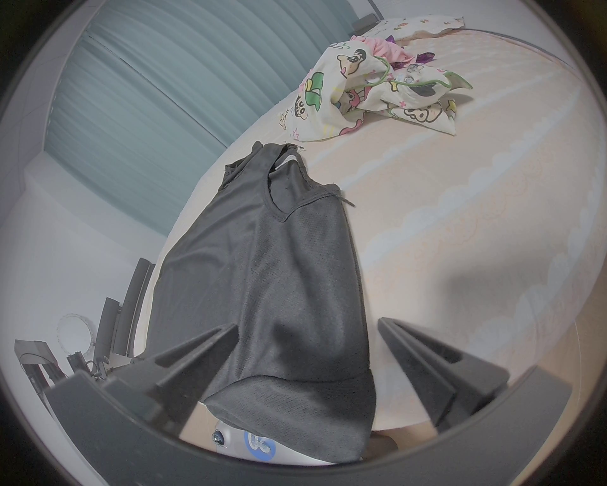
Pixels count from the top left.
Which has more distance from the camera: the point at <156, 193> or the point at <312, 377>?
That's the point at <156, 193>.
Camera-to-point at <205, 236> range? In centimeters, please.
Roughly 29.7 cm from the viewpoint.
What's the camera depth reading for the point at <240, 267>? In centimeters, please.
16.9 cm.
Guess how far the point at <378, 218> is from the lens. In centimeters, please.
10.8 cm.
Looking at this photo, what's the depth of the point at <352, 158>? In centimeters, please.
Close to 16.0 cm.
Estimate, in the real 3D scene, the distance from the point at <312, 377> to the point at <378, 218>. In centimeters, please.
Looks like 10.8 cm.
